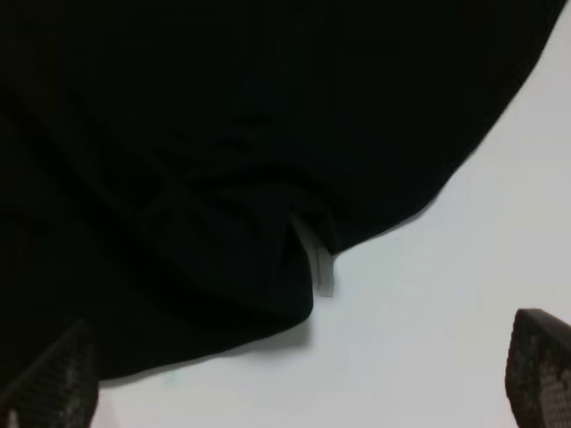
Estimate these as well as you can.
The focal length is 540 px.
Going straight from the label at pixel (321,262) to the spot at (306,321) covers 0.03 meters.
From the viewpoint of this photo, the label at pixel (321,262) is 0.32 meters away.
Of the spot at (515,130) and the spot at (306,321), the shallower in depth is the spot at (306,321).
Taking depth into account, the spot at (489,375) and the spot at (515,130) are 0.16 meters apart.
Measured point to point, the spot at (124,362) and the spot at (400,299) are 0.16 meters apart.
